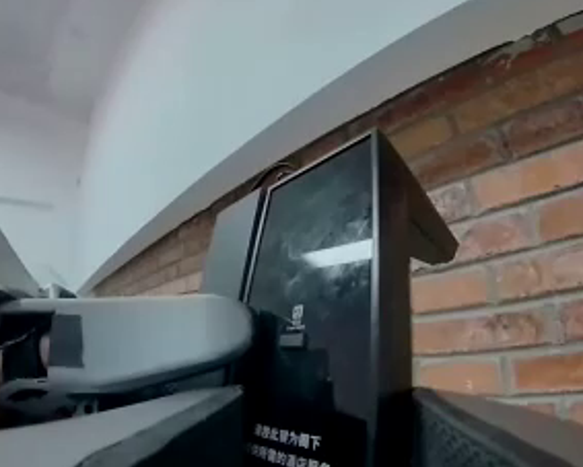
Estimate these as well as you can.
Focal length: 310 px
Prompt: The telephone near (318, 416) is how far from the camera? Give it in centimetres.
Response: 10.0

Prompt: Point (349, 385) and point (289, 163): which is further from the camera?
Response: point (289, 163)

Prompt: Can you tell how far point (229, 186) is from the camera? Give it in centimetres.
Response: 70.9

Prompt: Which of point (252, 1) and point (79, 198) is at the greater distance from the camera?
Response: point (79, 198)

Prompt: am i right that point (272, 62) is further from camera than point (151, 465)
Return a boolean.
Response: true

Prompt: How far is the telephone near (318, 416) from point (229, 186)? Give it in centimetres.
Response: 65.1

